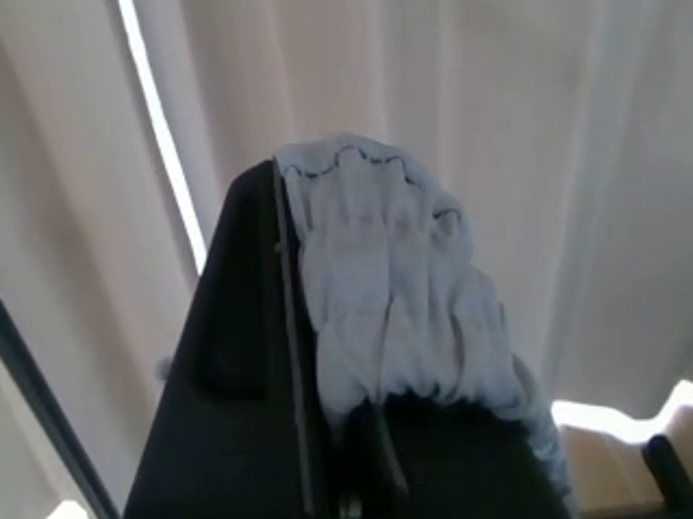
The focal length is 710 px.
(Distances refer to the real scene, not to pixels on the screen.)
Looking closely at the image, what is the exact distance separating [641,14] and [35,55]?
526 millimetres

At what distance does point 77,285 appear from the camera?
0.76m

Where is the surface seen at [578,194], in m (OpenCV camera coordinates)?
(0.240, -0.071, 0.785)

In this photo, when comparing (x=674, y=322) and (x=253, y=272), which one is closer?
(x=253, y=272)

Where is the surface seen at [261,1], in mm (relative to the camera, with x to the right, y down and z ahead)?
(-70, -213, 567)

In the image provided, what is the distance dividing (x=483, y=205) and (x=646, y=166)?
6.94 inches

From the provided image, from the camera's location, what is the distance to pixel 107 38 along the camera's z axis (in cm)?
51.9

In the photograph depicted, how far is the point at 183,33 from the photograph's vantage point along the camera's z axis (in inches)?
20.44

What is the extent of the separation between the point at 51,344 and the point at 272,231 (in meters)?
0.77

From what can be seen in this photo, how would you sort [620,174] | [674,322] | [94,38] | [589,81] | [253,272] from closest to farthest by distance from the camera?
[253,272]
[94,38]
[589,81]
[620,174]
[674,322]

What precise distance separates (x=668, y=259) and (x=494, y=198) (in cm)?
27.4

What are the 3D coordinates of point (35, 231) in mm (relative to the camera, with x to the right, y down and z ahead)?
(-316, -29, 686)

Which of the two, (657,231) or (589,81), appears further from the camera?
(657,231)

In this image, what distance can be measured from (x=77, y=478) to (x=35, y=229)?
9.72 inches

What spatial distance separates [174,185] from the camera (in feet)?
2.12

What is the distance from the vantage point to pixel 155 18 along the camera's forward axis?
513mm

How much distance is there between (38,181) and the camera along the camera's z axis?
656 millimetres

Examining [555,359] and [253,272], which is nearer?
[253,272]

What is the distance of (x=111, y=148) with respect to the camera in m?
0.61

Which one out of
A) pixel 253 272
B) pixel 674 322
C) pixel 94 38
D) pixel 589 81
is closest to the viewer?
pixel 253 272

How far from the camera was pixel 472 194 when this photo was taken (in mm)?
775

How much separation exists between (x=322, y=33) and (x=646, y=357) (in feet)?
2.36

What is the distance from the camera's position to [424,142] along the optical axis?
0.71 m
